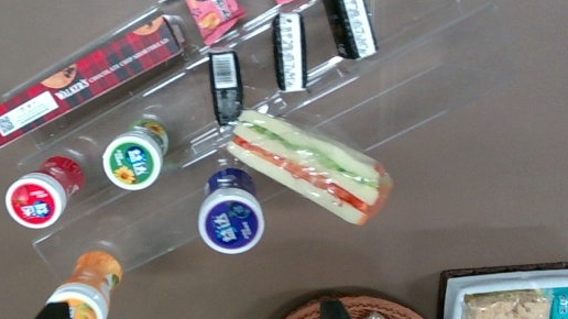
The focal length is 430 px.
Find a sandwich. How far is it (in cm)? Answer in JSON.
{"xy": [327, 172], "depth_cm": 34.5}
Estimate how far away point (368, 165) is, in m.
0.332
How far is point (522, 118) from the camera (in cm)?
56.4
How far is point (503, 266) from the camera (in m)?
0.627
